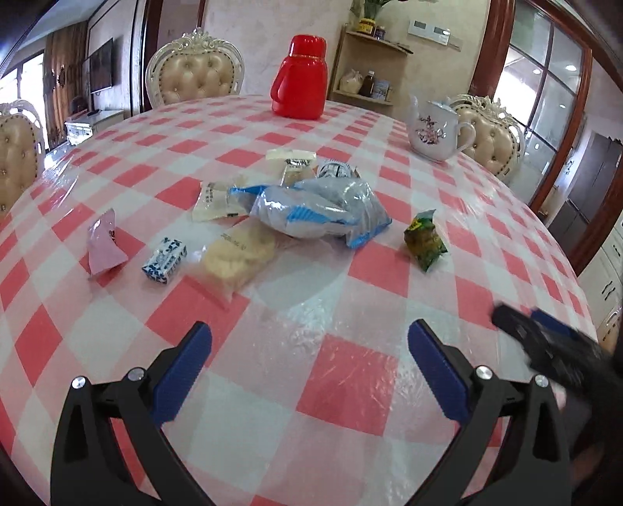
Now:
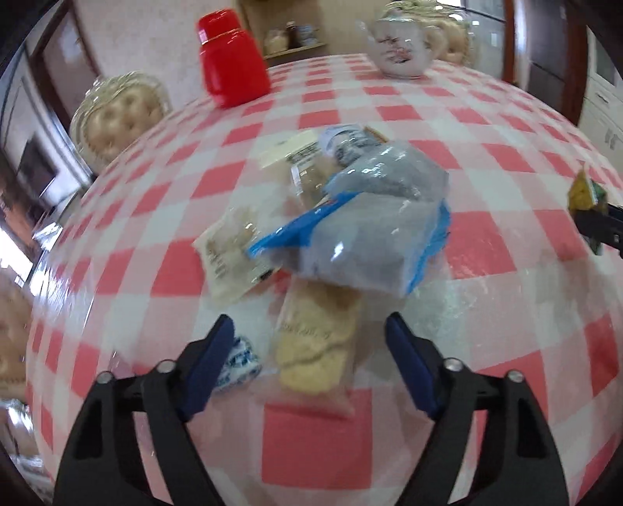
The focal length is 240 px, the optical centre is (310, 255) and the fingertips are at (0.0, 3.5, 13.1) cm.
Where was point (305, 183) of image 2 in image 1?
[288, 180]
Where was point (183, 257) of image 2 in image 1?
[189, 188]
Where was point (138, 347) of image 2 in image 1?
[126, 220]
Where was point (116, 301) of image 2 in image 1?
[126, 191]
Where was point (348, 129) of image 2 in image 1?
[340, 165]
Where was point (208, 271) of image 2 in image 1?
[200, 198]
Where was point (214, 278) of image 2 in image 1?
[201, 201]
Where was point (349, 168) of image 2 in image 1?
[316, 179]
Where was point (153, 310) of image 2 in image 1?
[150, 205]
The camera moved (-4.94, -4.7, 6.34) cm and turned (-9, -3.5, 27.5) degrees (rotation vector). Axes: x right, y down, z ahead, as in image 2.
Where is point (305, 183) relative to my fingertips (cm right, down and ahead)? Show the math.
Match in image 1: (288, 180)
Lens distortion: small
Corrected for the turn = (288, 180) rotated by (9, 3.5, -27.5) degrees = (258, 155)
Shift in x = 258 − 305 = -47 px
Pixels from centre = 258 − 310 = -52 px
Depth = (focal length × move right − pixels from centre × move ahead) / shift = (240 × (-4.94) − (-52) × 6.34) / (-47) = (-1185.6 − (-329.68)) / (-47) = -855.92 / (-47) = 18.2 cm
Right of the camera ≈ -0.4 cm
Down from the camera ≈ -5.7 cm
Offset = (right, down, depth) − fingertips = (-0.4, -5.7, 18.2) − (0.0, 3.5, 13.1) = (-0.4, -9.2, 5.1) cm
Between the fingers? no
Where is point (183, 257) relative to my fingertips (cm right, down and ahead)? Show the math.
Match in image 1: (189, 188)
Lens distortion: large, but it mostly cancels out here
Corrected for the turn = (189, 188) rotated by (9, 3.5, -27.5) degrees = (176, 212)
Shift in y = 212 − 257 = -45 px
Pixels from centre = 212 − 255 = -43 px
Depth = (focal length × move down − pixels from centre × move ahead) / shift = (240 × (-4.7) − (-43) × 6.34) / (-45) = (-1128 − (-272.62)) / (-45) = -855.38 / (-45) = 19.0 cm
Right of the camera ≈ -11.1 cm
Down from the camera ≈ 0.2 cm
Offset = (right, down, depth) − fingertips = (-11.1, 0.2, 19.0) − (0.0, 3.5, 13.1) = (-11.1, -3.3, 5.9) cm
Between the fingers? no
